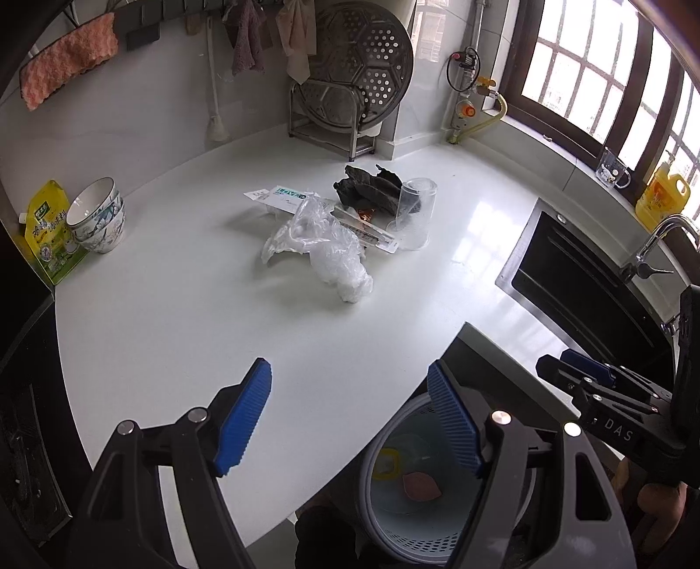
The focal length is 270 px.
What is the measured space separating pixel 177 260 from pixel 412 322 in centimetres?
33.9

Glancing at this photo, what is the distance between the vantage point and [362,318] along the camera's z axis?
1.006ft

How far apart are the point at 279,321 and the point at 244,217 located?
8.03 inches

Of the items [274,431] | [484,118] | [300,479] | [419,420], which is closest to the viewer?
[300,479]

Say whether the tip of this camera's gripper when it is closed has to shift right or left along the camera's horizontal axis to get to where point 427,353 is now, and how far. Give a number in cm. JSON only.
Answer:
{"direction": "right", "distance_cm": 8.8}

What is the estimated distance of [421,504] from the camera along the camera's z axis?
0.418 metres

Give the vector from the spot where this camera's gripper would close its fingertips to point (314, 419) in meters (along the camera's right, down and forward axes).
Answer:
(-0.033, 0.087, 0.104)

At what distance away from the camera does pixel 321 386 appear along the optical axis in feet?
0.840

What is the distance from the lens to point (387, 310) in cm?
31.6

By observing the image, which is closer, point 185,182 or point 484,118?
point 185,182

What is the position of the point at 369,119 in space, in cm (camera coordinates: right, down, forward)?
(4.0, -34.1, 44.8)

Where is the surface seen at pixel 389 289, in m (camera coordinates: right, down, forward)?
(0.049, -0.004, 0.334)

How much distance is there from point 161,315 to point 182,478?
1.005 feet

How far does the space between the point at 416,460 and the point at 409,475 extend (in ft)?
0.132

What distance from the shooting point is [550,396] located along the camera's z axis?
262 mm

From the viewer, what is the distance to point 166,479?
6.71 inches

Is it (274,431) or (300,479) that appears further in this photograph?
(274,431)

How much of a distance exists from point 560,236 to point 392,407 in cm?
63.1

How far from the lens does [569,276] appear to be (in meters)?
0.550

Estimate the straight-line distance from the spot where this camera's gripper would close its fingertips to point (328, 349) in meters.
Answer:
0.154

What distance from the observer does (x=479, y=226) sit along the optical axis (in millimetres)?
440

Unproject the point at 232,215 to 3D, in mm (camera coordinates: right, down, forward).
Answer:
(-193, -127, 398)

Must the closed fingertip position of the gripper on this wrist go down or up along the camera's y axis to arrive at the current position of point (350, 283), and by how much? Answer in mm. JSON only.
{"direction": "up", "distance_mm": 45}

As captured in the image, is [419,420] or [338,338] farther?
[419,420]

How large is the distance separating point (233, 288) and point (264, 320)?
0.213 feet

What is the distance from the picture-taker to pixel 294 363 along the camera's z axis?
0.268 meters

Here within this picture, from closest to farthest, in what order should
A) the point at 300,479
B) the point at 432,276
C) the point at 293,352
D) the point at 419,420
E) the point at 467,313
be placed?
the point at 300,479
the point at 293,352
the point at 467,313
the point at 432,276
the point at 419,420
